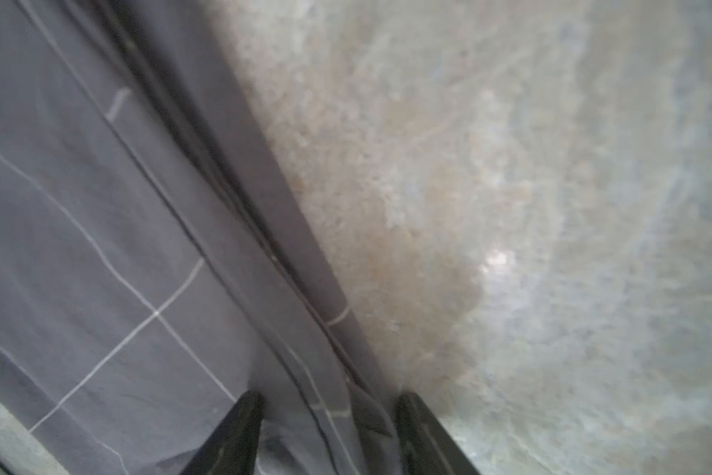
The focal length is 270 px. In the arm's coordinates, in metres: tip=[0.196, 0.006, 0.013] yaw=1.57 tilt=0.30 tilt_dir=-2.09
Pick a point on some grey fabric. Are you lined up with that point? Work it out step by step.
Grey fabric: at (132, 312)
Where the gripper would land: (338, 381)
Gap right in the picture ~ -0.074 m
Gap up in the picture ~ 0.025 m
Picture right, in the arm's axes = (cos(yaw), sin(yaw)) = (cos(1.57), sin(1.57)) = (0.001, 1.000)
Picture up, in the arm's axes = (-sin(yaw), cos(yaw)) = (-1.000, 0.001)
Move = gap right * picture right + gap up * picture up = -0.074 * (0.001, 1.000) + 0.025 * (-1.000, 0.001) = (-0.025, -0.074) m
New position = tip + move = (0.196, 0.006) + (-0.025, -0.074) = (0.171, -0.068) m
Distance to move = sqrt((-0.025)**2 + (-0.074)**2) = 0.078 m
Lined up (within 0.02 m)? 0.078 >= 0.02, so no
